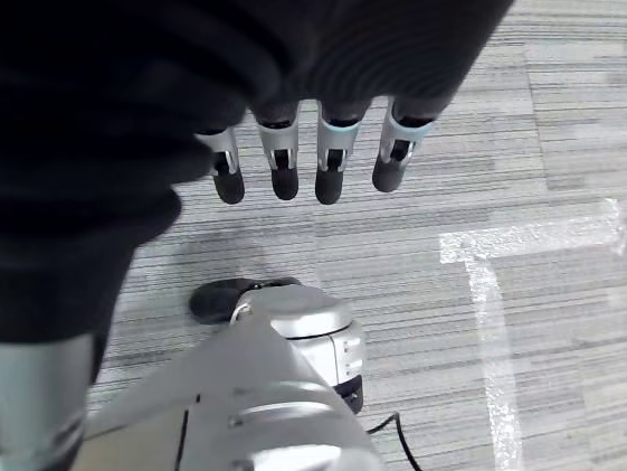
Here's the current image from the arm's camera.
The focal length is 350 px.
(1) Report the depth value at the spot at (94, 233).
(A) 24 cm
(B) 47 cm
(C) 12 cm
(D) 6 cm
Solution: (D)
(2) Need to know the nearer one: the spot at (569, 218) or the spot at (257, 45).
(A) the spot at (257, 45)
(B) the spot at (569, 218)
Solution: (A)
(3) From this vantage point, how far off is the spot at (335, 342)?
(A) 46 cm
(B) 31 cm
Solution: (B)
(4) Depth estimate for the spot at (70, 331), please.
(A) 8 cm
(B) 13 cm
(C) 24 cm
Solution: (A)
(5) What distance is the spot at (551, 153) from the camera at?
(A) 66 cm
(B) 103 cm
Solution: (A)
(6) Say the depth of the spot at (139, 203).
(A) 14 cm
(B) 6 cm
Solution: (B)
